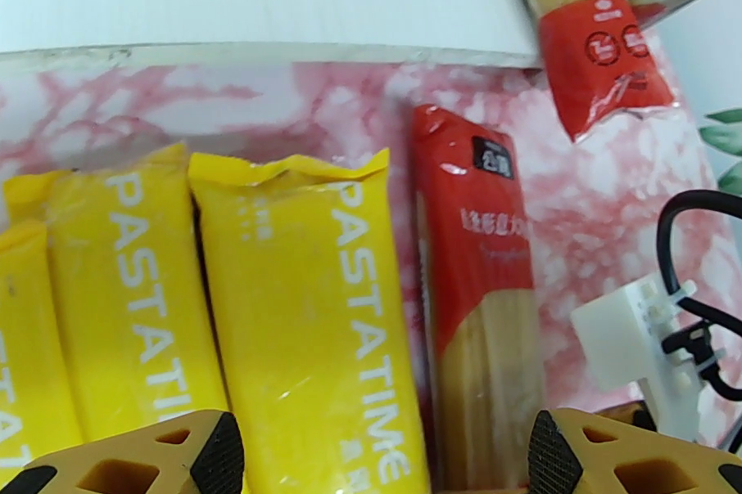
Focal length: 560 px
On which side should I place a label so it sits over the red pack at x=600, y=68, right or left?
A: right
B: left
A
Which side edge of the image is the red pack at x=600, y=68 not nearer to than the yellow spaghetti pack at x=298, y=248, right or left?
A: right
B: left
B
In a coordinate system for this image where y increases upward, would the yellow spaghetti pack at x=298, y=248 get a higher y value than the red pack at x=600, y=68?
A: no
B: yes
A
